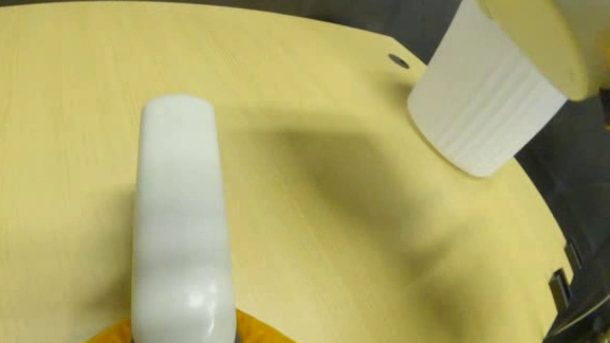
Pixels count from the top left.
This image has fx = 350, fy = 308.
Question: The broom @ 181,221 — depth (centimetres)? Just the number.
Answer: 11.9

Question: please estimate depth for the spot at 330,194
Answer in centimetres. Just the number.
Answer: 34.2

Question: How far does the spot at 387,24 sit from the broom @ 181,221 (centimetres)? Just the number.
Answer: 98.9

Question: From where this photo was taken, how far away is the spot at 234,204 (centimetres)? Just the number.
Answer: 27.6

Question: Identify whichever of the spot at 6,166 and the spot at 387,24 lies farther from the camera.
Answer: spot at 387,24

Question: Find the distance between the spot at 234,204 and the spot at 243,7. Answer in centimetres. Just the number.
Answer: 53.3

